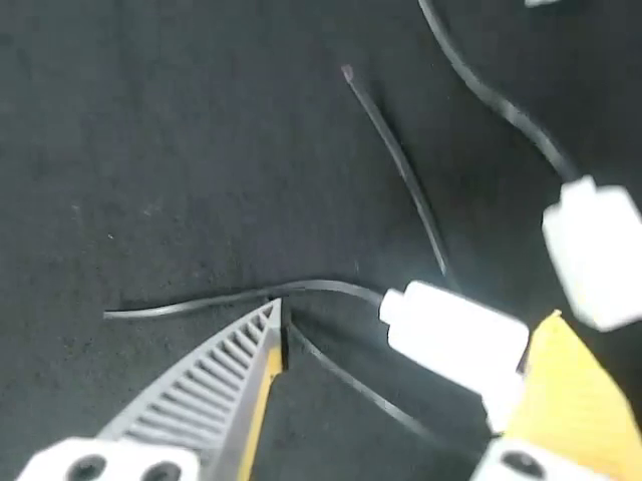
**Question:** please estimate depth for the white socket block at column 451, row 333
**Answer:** 180 mm

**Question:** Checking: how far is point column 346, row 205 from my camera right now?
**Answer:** 205 mm

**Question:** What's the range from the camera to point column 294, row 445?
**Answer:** 213 mm

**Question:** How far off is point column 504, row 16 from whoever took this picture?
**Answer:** 198 mm

